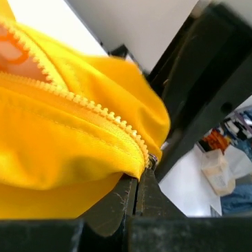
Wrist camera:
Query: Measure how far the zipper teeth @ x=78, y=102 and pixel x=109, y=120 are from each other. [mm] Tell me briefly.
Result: Just about 18 millimeters.
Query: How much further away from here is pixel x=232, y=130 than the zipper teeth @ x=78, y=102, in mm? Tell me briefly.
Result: Looks like 885 millimeters.
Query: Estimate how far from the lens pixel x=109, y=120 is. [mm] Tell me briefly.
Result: 140 millimeters, roughly.
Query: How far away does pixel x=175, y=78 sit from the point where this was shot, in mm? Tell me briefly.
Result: Estimated at 179 millimeters.
